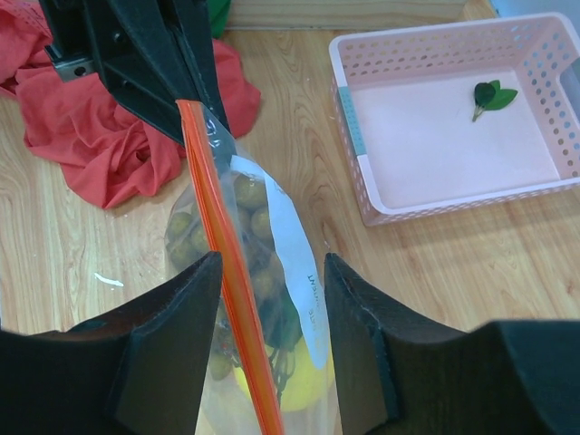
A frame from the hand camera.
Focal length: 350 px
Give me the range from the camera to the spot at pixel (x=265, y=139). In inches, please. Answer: ~17.3 in
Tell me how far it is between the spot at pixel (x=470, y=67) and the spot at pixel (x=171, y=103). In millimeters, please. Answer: ~454 mm
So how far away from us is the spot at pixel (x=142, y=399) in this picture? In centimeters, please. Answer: ~6.8 cm
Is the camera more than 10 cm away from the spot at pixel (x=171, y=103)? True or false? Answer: True
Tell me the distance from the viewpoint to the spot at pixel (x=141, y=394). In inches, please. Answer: ~2.7 in
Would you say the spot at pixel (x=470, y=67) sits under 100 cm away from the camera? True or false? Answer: True
